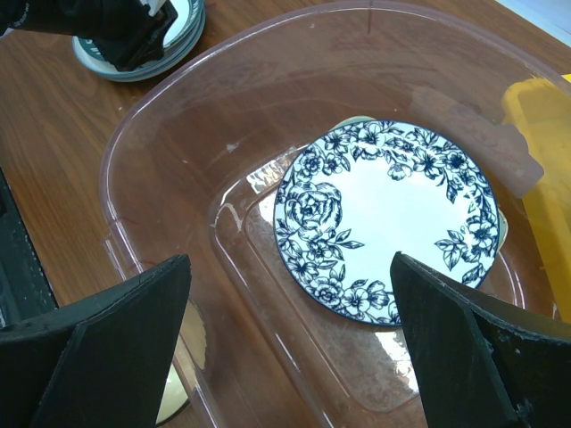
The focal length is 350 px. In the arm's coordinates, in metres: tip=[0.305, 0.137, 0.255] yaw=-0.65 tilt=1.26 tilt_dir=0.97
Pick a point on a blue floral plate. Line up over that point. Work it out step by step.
Blue floral plate: pixel (381, 187)
Spot straight below the gripper: (324, 320)
Offset right in the image ≈ 0.066 m
Offset up in the image ≈ 0.131 m
Image right, in the arm's axes = (cos(yaw), sin(yaw)) = (cos(-0.65), sin(-0.65)) = (0.796, -0.605)
Image up, in the arm's axes = (-sin(yaw), cos(yaw)) = (0.605, 0.796)
Move = offset right * image right + offset up * image up = 0.066 * (0.796, -0.605) + 0.131 * (0.605, 0.796) = (0.132, 0.064) m
Target = tip + move = (0.305, 0.137) + (0.132, 0.064) = (0.437, 0.201) m
Distance to move = sqrt(0.132^2 + 0.064^2) = 0.147 m
Lined up to begin with (within 0.02 m)? 0.147 >= 0.02, so no
